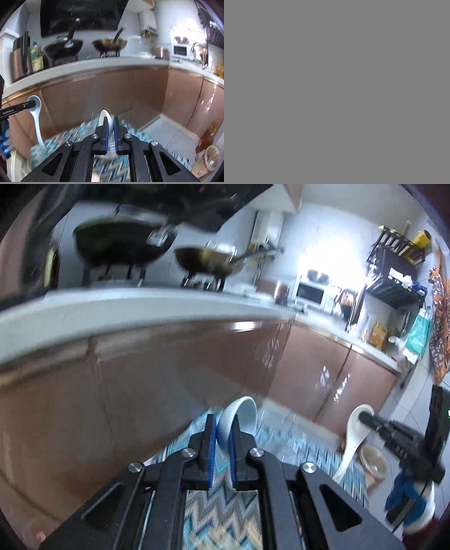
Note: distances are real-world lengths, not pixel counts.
est. distance pixel (306, 279) to pixel (337, 492)	1.768 m
estimated 3D distance, pixel (251, 308) to pixel (280, 250)	0.219 m
depth to pixel (280, 250)	0.407 m
camera depth of pixel (306, 279)	1.334 m
viewer distance to pixel (264, 249)	0.440 m
pixel (337, 492) vs pixel (321, 328) farther	Pixel (321, 328)
pixel (143, 456) distance to camera	0.348 m
pixel (251, 308) distance from lens	0.468 m
